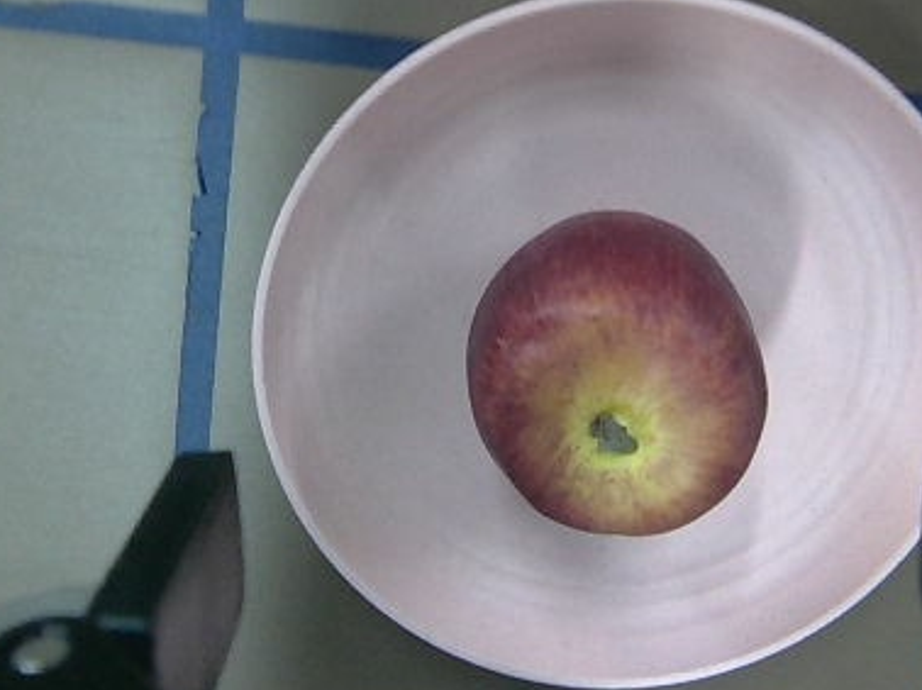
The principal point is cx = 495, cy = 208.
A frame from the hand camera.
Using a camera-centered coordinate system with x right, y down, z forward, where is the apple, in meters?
[0.026, 0.034, 0.254]

